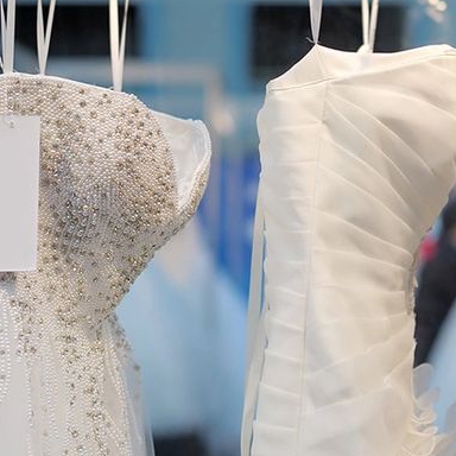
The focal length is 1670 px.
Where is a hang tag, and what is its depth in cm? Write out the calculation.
Position in the image: (11, 194)
Edge pixels: (8, 270), (13, 115)
Apparent size = √((13 − 8)² + (270 − 115)²) = 155 px
Actual size ≈ 16.4 cm
Depth = focal length × actual size ÷ apparent size = 1670 × 16.4 ÷ 155 = 176.7 cm
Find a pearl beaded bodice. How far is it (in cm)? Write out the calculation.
Position in the image: (83, 188)
Edge pixels: (29, 74), (128, 287)
Apparent size = √((128 − 29)² + (287 − 74)²) = 235 px
Actual size ≈ 25.9 cm
Depth = focal length × actual size ÷ apparent size = 1670 × 25.9 ÷ 235 = 184.1 cm
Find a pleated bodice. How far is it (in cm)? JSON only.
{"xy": [347, 252], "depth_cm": 175.0}
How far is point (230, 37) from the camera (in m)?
2.502
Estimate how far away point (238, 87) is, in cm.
249.5
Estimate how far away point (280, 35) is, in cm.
250.5
